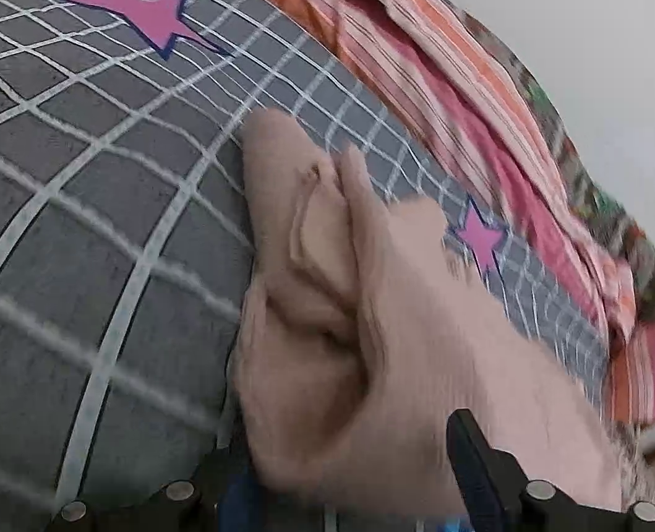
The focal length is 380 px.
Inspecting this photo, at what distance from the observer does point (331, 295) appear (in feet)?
0.427

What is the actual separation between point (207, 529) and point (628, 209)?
3.301 ft

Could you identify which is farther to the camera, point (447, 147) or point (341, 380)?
point (447, 147)

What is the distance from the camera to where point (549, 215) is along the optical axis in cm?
51.6

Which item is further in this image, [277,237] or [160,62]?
[160,62]

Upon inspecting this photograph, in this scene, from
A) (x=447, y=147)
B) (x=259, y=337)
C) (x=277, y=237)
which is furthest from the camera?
(x=447, y=147)

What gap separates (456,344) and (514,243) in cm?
43.6

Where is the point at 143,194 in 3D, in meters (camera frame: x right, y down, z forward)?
(-0.068, -0.028, 0.127)

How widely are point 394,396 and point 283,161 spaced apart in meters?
0.117

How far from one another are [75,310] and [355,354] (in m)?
0.088

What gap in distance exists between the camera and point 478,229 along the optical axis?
480 millimetres

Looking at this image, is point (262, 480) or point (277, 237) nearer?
point (262, 480)

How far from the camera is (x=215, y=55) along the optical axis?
0.299 metres

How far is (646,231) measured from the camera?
731 millimetres

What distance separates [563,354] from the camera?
49.8 centimetres

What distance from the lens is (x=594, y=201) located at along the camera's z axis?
2.130ft

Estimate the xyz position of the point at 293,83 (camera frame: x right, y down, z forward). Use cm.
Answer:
(-3.8, -19.0, 36.2)

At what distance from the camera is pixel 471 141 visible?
465 millimetres

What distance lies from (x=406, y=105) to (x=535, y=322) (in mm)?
346

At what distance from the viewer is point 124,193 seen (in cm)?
12.0

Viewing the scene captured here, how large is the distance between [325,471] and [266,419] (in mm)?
22

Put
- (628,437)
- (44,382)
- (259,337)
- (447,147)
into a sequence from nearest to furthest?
1. (44,382)
2. (259,337)
3. (447,147)
4. (628,437)

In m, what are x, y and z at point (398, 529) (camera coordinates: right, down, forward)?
(0.025, 0.095, 0.113)
